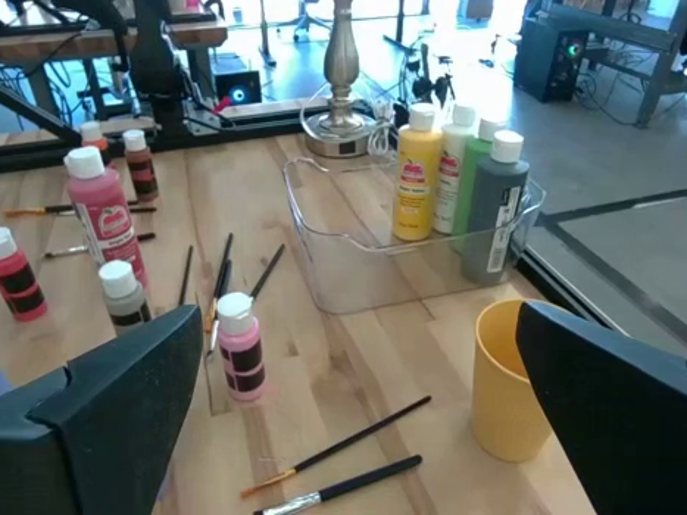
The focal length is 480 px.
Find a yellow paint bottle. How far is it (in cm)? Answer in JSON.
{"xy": [419, 137], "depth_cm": 51.9}
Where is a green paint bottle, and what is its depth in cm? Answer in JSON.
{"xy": [478, 149], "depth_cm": 49.2}
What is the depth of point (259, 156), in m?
0.812
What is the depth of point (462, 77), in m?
3.915
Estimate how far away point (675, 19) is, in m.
2.772
